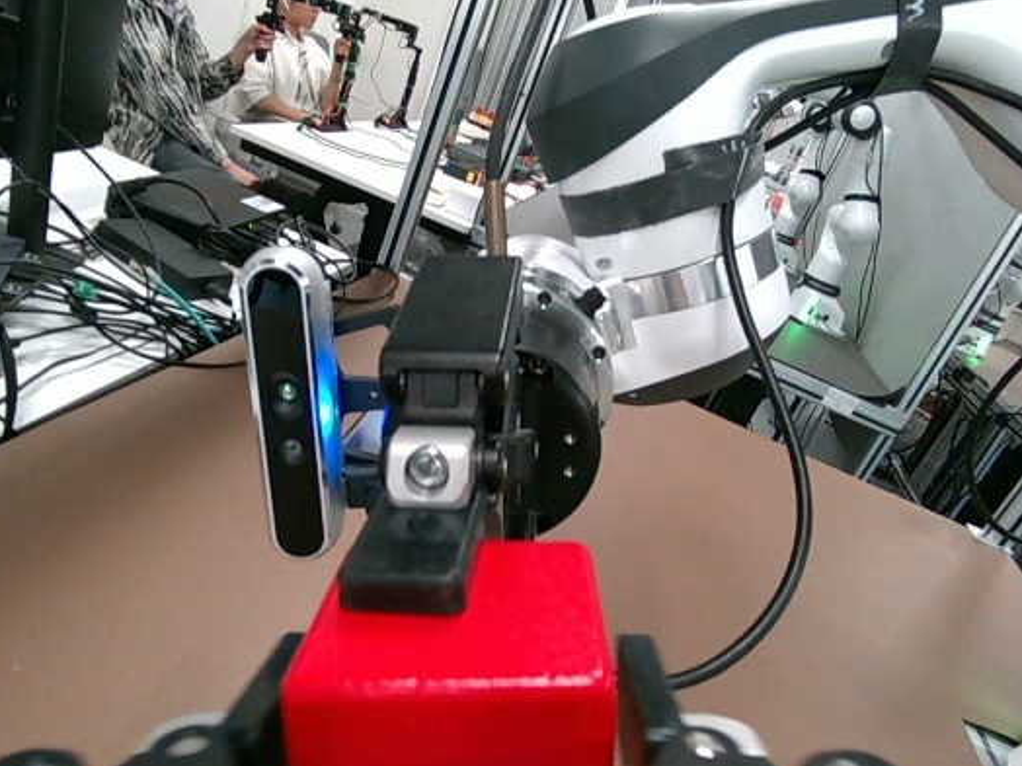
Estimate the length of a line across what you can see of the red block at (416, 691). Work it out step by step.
Real span ~ 5.5 cm
Edge pixels: (283, 691), (613, 691)
Span in pixels = 613 - 283 = 330 px
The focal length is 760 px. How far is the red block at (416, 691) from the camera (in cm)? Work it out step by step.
Distance from the camera = focal length * real span / span in pixels = 760 * 5.5 / 330 = 12.7 cm
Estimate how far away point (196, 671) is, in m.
0.490
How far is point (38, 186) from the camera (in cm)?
86.7
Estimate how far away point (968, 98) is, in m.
0.389
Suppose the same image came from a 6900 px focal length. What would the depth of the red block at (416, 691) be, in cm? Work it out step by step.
Distance from the camera = focal length * real span / span in pixels = 6900 * 5.5 / 330 = 115.0 cm
